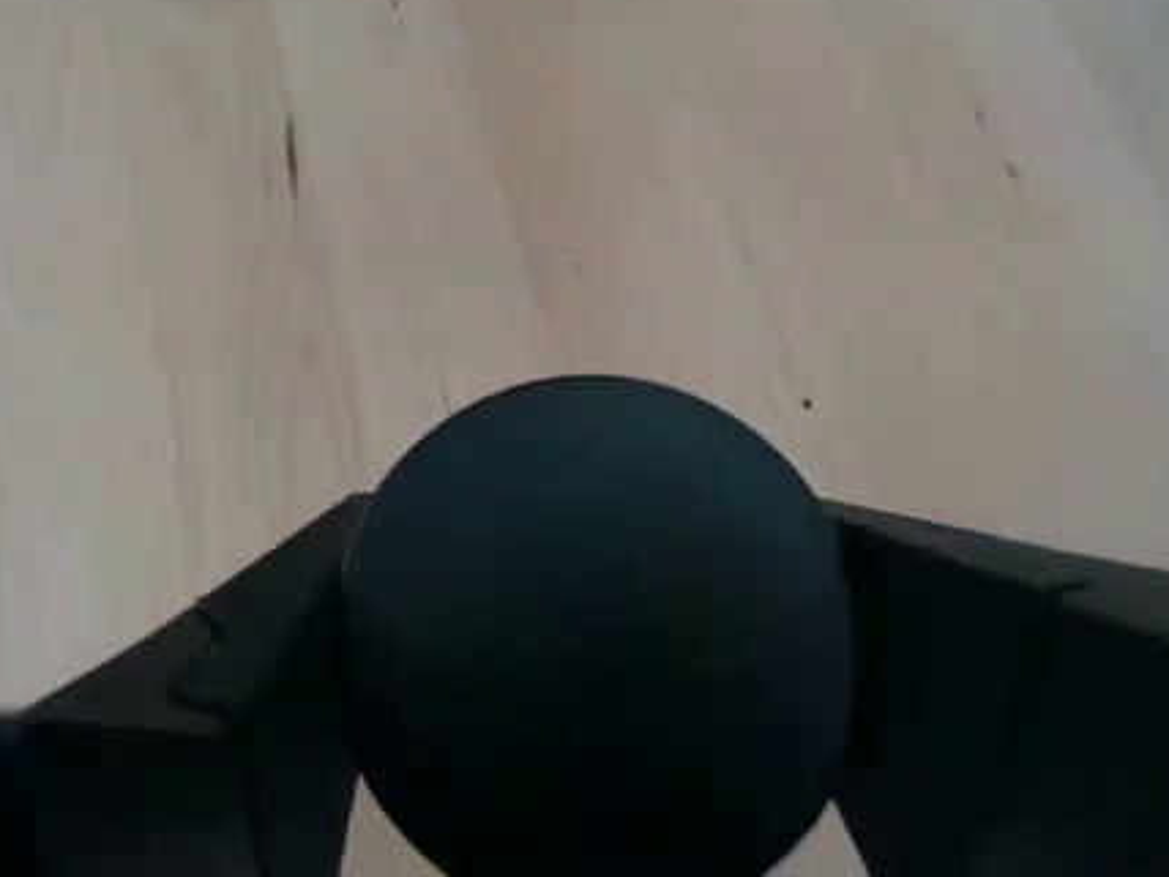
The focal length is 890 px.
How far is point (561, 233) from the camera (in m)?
0.217
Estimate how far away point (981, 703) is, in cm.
6.2
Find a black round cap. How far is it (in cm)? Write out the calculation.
Pixel: (599, 632)
Edge pixels: (345, 627), (848, 627)
Span in the image = 848 - 345 = 503 px
Actual span: about 4.4 cm
Distance = focal length * actual span / span in the image = 890 * 4.4 / 503 = 7.8 cm
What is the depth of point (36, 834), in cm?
3.8
